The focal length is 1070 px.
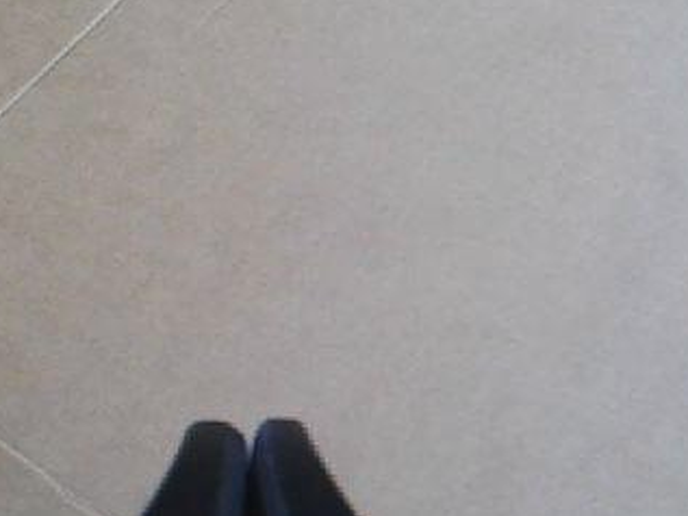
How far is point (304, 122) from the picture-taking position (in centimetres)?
30.3

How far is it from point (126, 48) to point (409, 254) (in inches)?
4.24

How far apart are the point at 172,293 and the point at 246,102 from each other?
6.4 centimetres

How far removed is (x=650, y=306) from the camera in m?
0.28

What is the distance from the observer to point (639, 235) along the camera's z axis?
28.8 cm

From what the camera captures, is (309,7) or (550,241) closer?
(550,241)

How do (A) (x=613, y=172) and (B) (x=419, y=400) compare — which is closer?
(B) (x=419, y=400)

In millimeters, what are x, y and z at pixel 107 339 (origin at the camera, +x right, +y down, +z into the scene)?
(-60, 21, 269)

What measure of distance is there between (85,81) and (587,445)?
170 millimetres

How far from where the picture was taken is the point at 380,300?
0.906 ft

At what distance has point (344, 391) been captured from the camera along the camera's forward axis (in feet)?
0.86

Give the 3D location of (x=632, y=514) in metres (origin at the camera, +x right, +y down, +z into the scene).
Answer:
(0.064, 0.057, 0.252)

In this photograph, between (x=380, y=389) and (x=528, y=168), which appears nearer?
(x=380, y=389)

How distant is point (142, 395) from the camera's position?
0.859 ft

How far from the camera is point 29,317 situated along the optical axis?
0.27m

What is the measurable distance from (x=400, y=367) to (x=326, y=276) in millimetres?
31

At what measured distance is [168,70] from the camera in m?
0.31

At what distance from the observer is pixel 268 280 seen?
278 millimetres

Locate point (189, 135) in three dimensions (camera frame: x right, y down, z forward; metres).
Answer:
(-0.044, -0.035, 0.300)
